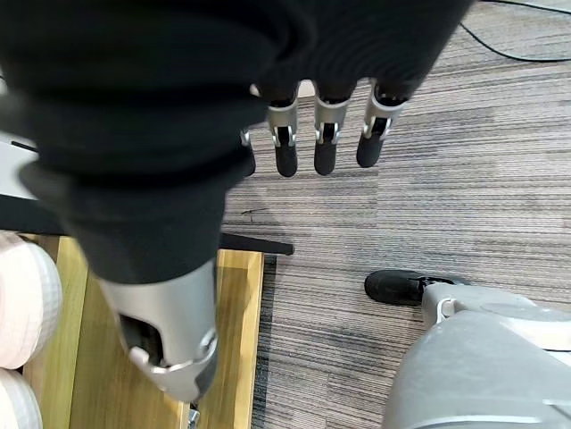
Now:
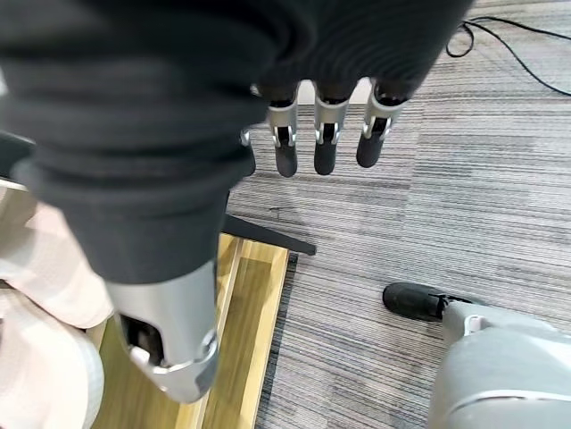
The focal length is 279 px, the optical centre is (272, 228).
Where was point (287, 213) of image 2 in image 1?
[260, 214]
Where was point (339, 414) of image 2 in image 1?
[336, 412]
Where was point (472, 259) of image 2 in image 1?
[448, 238]
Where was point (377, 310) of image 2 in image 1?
[361, 301]
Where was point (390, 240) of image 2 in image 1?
[365, 229]
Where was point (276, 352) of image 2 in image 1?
[265, 358]
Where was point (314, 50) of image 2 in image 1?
on the gripper
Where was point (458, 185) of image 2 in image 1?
[425, 165]
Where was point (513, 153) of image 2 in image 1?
[475, 126]
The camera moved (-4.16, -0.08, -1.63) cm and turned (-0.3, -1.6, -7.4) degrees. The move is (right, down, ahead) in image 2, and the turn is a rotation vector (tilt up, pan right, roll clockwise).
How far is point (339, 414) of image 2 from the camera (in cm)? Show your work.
Match in image 1: (336, 412)
Lens distortion: small
Without the rotation = (336, 412) rotated by (0.3, 1.6, 7.4) degrees = (320, 418)
Disparity in x = 320 - 339 = -19 px
Pixels from centre = 320 - 272 = 48 px
Depth = (focal length * move right - pixels from centre * move ahead) / disparity = (279 * (-4.16) - 48 * (-1.63)) / (-19) = (-1160.64 - (-78.24)) / (-19) = -1082.4 / (-19) = 57.0 cm
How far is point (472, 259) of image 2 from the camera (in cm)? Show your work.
Match in image 1: (448, 238)
Lens distortion: small
Without the rotation = (448, 238) rotated by (0.3, 1.6, 7.4) degrees = (456, 260)
Disparity in x = 456 - 472 = -16 px
Pixels from centre = 456 - 272 = 184 px
Depth = (focal length * move right - pixels from centre * move ahead) / disparity = (279 * (-4.16) - 184 * (-1.63)) / (-16) = (-1160.64 - (-299.92)) / (-16) = -860.72 / (-16) = 53.8 cm
